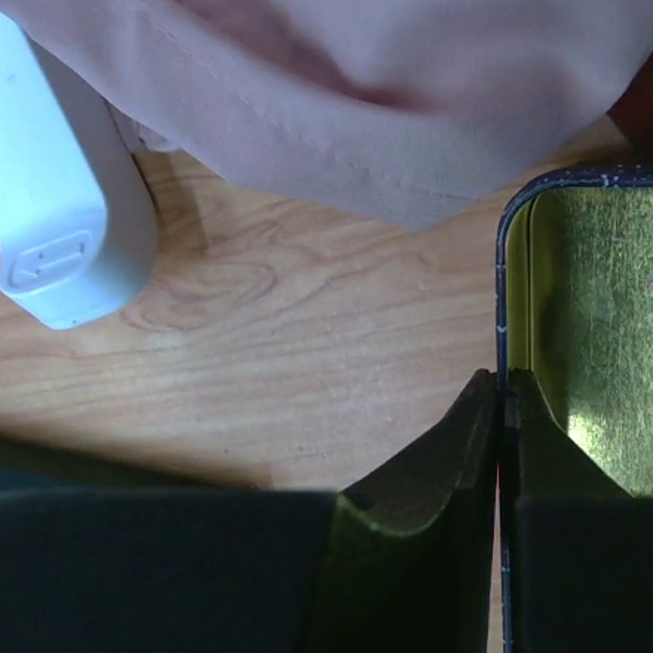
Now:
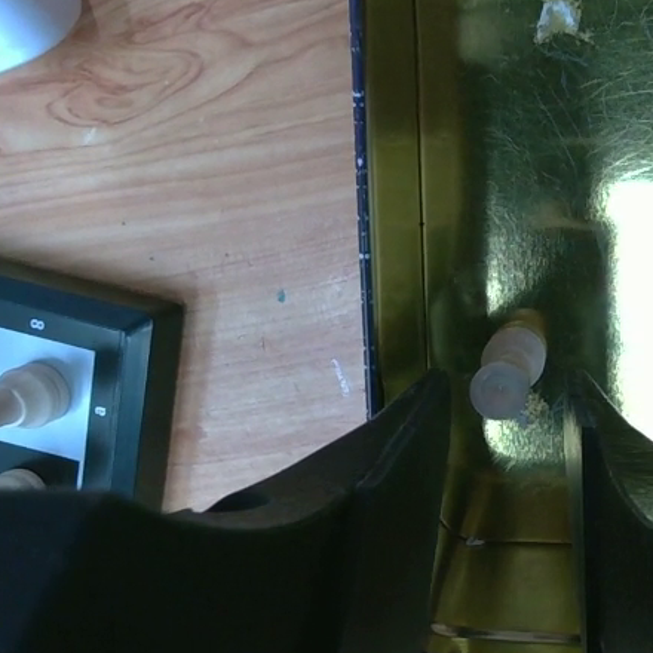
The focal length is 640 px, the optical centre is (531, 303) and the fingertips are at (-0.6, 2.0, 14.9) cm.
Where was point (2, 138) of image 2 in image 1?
[76, 342]
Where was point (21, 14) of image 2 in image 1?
[115, 269]
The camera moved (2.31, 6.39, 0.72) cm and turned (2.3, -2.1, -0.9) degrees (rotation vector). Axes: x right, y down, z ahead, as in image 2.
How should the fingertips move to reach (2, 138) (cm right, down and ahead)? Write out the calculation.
Match in image 1: (76, 342)
Lens distortion: small
With the camera's turn undone = (76, 342) rotated by (-2.3, 2.1, 0.9) degrees = (108, 360)
Parallax in y = 360 - 138 = 222 px
Pixels from centre = 360 - 303 = 57 px
Depth = (focal length * move down - pixels from centre * move ahead) / parallax = (640 * 6.39 - 57 * 0.72) / 222 = (4089.6 - 41.04) / 222 = 4048.56 / 222 = 18.2 cm
Right of the camera ~ -15.3 cm
Down from the camera ~ -4.7 cm
Offset = (right, down, depth) - fingertips = (-15.3, -4.7, 18.2) - (-0.6, 2.0, 14.9) = (-14.7, -6.7, 3.3) cm
Between the fingers? no
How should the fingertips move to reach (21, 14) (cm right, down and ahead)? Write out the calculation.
Match in image 1: (115, 269)
Lens distortion: small
With the camera's turn undone = (115, 269) rotated by (-2.3, 2.1, 0.9) degrees = (149, 289)
Parallax in y = 289 - 14 = 275 px
Pixels from centre = 289 - 303 = -14 px
Depth = (focal length * move down - pixels from centre * move ahead) / parallax = (640 * 6.39 - (-14) * 0.72) / 275 = (4089.6 - (-10.08)) / 275 = 4099.68 / 275 = 14.9 cm
Right of the camera = (x - centre x) * depth / focal length = (21 - 531) * 14.9 / 640 = -11.9 cm
Down from the camera = (y - centre y) * depth / focal length = (14 - 303) * 14.9 / 640 = -6.7 cm
Offset = (right, down, depth) - fingertips = (-11.9, -6.7, 14.9) - (-0.6, 2.0, 14.9) = (-11.3, -8.7, 0.0) cm
Between the fingers? no
